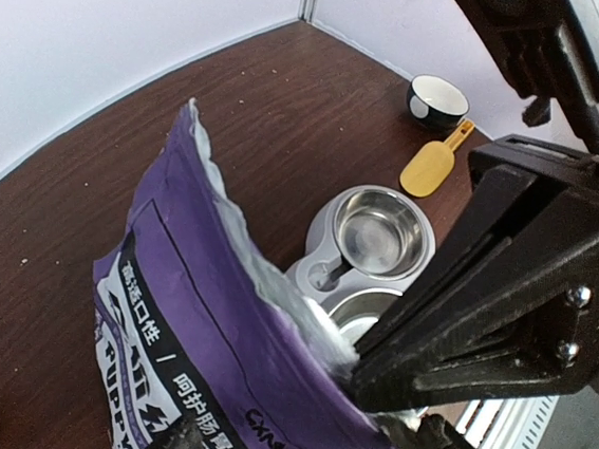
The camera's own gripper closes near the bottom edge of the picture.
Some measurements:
[request] Is the purple-and-white bag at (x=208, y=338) less than 2.1 centimeters away from the gripper tips or not? Yes or no?
[reply] No.
